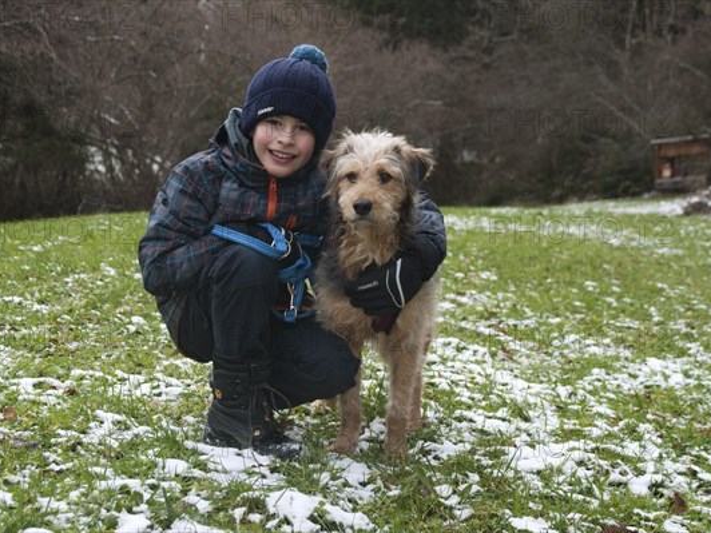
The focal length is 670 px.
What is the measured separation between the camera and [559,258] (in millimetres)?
12038

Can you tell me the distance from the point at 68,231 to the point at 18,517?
9.43 metres

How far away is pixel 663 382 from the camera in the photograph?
19.9ft

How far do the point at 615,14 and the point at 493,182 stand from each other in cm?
956

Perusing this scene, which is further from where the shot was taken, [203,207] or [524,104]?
[524,104]

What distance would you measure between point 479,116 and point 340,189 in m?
28.6

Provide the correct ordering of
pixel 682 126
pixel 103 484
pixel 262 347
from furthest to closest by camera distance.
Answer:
pixel 682 126
pixel 262 347
pixel 103 484

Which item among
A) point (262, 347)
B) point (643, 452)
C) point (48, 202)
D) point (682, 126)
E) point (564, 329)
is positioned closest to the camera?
point (262, 347)

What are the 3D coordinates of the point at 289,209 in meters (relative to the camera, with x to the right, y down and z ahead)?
(-0.36, -0.31, 3.65)

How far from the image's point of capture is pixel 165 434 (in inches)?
136

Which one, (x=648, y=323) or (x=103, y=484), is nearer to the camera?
(x=103, y=484)

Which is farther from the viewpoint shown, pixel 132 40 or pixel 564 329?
pixel 132 40

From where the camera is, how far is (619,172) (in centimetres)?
3086

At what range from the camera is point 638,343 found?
741 centimetres

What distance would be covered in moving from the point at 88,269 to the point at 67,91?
9901 millimetres

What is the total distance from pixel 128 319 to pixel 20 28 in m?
11.3

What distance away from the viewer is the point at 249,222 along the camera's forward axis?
3564 mm

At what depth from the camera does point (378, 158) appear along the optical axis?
3530mm

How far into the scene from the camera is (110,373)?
4700 mm

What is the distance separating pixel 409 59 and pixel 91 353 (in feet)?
80.7

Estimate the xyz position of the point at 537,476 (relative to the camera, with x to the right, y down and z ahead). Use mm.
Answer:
(998, 1148, 3672)

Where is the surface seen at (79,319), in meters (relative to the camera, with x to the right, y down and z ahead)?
(-2.50, 0.48, 6.06)

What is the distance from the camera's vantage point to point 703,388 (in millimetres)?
6044
